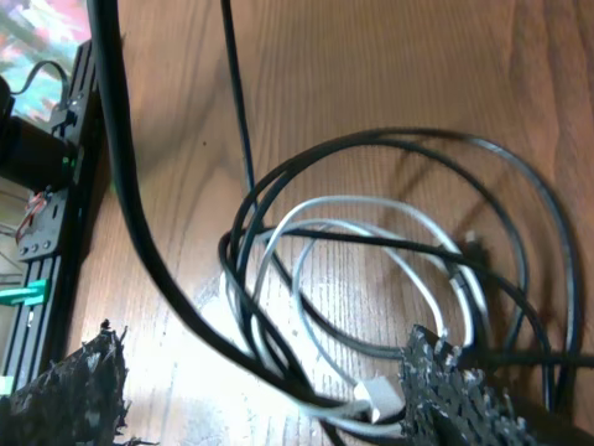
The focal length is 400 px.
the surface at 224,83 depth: 0.375m
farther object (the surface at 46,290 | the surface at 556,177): The surface at 46,290
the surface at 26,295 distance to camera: 0.360m
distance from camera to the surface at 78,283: 0.371m
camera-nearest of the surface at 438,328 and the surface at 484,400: The surface at 484,400
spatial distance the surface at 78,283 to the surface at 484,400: 0.390m
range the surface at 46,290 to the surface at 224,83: 0.258m
